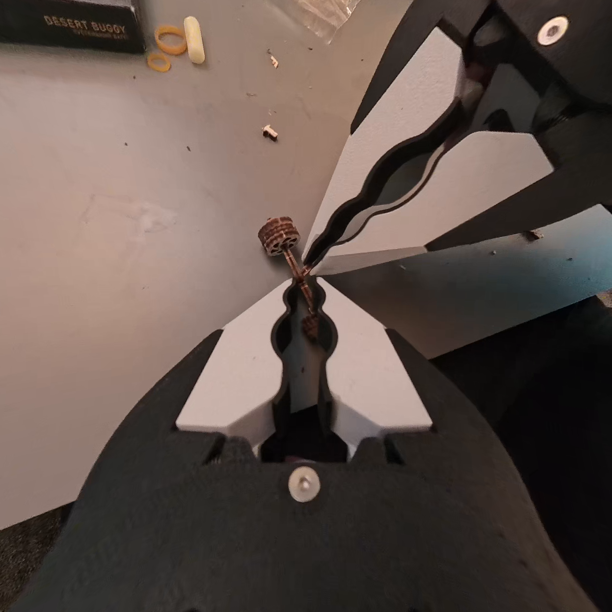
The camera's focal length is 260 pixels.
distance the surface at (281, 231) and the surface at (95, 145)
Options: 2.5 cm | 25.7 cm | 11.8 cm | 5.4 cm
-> 11.8 cm
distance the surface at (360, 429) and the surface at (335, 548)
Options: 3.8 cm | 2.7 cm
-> 2.7 cm
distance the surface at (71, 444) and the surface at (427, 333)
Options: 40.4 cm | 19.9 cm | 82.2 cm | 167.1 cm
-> 19.9 cm
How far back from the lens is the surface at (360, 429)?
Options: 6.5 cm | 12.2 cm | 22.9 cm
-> 6.5 cm
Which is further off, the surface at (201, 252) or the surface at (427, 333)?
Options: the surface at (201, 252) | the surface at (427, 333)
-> the surface at (427, 333)
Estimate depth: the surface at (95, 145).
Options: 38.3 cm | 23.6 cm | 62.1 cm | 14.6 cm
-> 14.6 cm
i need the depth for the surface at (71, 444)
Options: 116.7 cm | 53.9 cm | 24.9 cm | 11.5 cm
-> 11.5 cm
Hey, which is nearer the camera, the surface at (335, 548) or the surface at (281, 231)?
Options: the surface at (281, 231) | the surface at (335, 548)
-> the surface at (335, 548)
